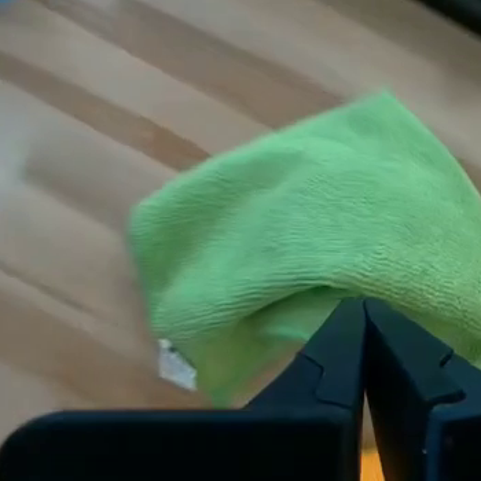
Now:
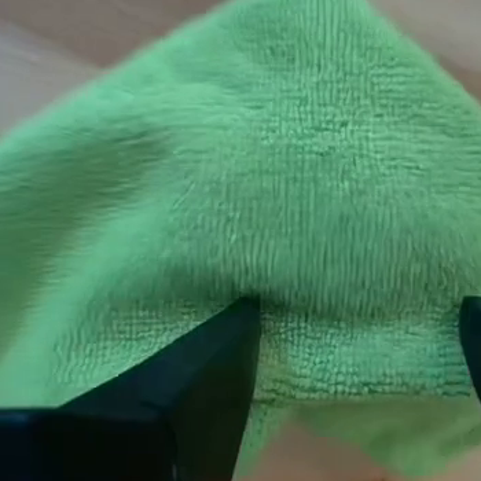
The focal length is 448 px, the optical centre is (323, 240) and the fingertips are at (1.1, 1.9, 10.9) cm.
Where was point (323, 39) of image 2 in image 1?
[386, 125]
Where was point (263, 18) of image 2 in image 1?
[360, 115]
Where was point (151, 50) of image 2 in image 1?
[302, 123]
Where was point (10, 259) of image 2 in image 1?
[202, 217]
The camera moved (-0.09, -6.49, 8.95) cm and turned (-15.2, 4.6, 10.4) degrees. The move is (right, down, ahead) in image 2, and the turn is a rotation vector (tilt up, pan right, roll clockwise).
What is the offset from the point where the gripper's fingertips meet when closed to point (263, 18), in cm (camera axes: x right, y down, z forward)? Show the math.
Same point in image 1: (360, 115)
Lens distortion: small
With the camera's turn undone = (360, 115) rotated by (15.2, -4.6, -10.4) degrees = (289, -28)
Disparity in y = -28 − 18 = -46 px
Pixels from centre = -28 − 240 = -268 px
Depth = (focal length × move down − pixels from centre × move ahead) / disparity = (448 × (-6.49) − (-268) × 8.95) / (-46) = (-2907.52 − (-2398.6)) / (-46) = -508.92 / (-46) = 11.1 cm
Right of the camera = (x − centre x) × depth / focal length = (263 − 323) × 11.1 / 448 = -1.5 cm
Down from the camera = (y − centre y) × depth / focal length = (18 − 240) × 11.1 / 448 = -5.5 cm
From the fingertips = (right, down, depth) − fingertips = (-1.5, -5.5, 11.1) − (1.1, 1.9, 10.9) = (-2.6, -7.4, 0.2) cm
Would closing now pinch that exact spot? no
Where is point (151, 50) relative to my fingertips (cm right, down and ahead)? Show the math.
Same point in image 1: (302, 123)
Lens distortion: small
With the camera's turn undone = (302, 123) rotated by (15.2, -4.6, -10.4) degrees = (226, -8)
Disparity in x = 226 − 151 = 75 px
Pixels from centre = 226 − 323 = -97 px
Depth = (focal length × move right − pixels from centre × move ahead) / disparity = (448 × (-0.09) − (-97) × 8.95) / 75 = (-40.32 − (-868.15)) / 75 = 827.83 / 75 = 11.0 cm
Right of the camera = (x − centre x) × depth / focal length = (151 − 323) × 11.0 / 448 = -4.2 cm
Down from the camera = (y − centre y) × depth / focal length = (50 − 240) × 11.0 / 448 = -4.7 cm
From the fingertips = (right, down, depth) − fingertips = (-4.2, -4.7, 11.0) − (1.1, 1.9, 10.9) = (-5.3, -6.6, 0.1) cm
Would closing now pinch that exact spot? no
